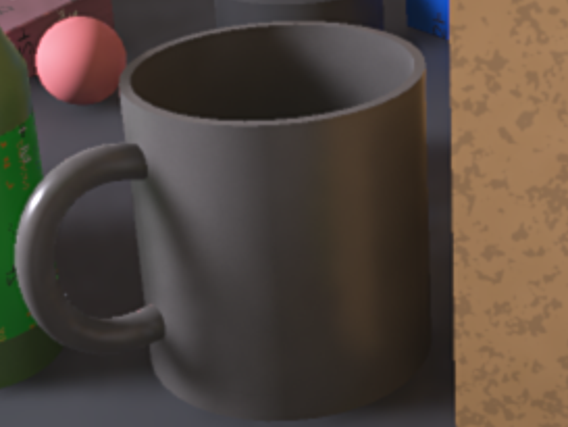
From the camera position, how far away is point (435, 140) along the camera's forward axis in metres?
0.528

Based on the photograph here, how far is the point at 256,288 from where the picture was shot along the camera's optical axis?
13.43 inches

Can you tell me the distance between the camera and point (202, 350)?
357 mm

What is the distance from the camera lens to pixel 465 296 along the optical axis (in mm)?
305

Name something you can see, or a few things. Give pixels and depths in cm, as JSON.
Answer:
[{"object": "ball", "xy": [80, 61], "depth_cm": 56.5}]

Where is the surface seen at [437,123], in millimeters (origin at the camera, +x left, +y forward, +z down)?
(-65, 544, -38)

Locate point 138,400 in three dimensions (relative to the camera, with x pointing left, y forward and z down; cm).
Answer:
(4.1, 37.3, 5.3)

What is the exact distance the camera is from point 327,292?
0.343 metres

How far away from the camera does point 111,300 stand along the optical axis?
16.76 inches

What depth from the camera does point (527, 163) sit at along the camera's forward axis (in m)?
0.285

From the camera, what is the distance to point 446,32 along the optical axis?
64.1 centimetres
